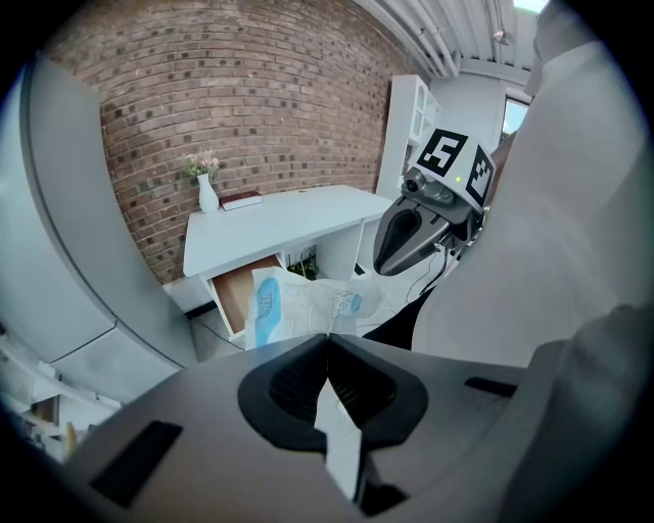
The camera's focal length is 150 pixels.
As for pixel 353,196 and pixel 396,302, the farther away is pixel 396,302.
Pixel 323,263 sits 1485 mm from the camera.
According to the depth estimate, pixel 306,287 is 131 mm from the camera.
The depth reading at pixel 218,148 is 665 mm.
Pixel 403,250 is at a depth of 179 mm.
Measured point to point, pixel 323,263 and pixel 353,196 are 676 mm apart.
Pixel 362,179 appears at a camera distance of 1579 mm.
